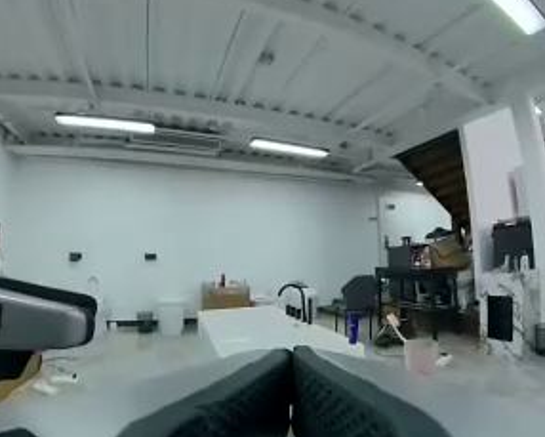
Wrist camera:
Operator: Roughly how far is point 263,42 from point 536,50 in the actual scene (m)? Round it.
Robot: 2.8
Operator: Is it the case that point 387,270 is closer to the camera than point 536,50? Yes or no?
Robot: No.
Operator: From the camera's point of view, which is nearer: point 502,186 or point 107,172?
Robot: point 502,186
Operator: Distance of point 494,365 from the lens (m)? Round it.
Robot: 2.1
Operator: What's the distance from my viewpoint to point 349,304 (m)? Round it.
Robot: 3.5
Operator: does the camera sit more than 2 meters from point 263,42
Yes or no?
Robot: Yes.
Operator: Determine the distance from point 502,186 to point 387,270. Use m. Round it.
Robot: 2.2
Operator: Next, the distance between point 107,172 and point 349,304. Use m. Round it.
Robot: 4.1
